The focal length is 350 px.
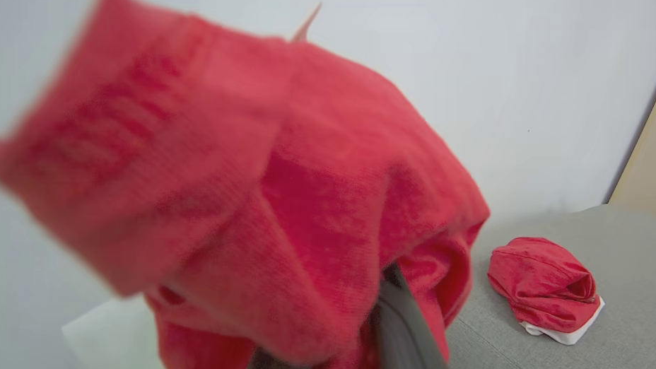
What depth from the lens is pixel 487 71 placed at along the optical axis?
709 mm

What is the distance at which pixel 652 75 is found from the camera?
3.747 feet

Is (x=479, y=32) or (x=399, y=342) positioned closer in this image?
(x=399, y=342)

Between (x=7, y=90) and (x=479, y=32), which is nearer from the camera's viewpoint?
(x=7, y=90)

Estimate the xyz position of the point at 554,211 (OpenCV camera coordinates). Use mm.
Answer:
(759, 90, 1122)

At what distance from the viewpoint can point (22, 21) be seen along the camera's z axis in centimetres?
32.6

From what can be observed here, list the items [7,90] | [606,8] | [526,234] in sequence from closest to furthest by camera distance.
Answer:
1. [7,90]
2. [526,234]
3. [606,8]

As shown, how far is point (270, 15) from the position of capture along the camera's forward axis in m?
0.450

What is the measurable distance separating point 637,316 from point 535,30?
0.587 meters

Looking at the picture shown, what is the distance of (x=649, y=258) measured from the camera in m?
0.637

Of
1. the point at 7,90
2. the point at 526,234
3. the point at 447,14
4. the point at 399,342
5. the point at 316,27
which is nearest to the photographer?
the point at 399,342

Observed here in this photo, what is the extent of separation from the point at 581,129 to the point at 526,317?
81.1 centimetres

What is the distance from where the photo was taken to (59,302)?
1.398 feet

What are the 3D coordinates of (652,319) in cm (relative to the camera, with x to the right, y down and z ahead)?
(48.2, 19.9, 47.0)

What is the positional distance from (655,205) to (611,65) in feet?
2.115

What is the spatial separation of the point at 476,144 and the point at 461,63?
197 millimetres

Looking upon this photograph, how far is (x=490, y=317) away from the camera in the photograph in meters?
0.488

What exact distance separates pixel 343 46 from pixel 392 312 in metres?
0.505

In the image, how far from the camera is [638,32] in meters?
0.975

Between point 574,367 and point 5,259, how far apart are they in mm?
695

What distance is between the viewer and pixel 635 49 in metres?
1.005

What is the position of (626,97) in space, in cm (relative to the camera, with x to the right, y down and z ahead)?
(97.7, -28.6, 109.7)

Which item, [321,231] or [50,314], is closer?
[321,231]
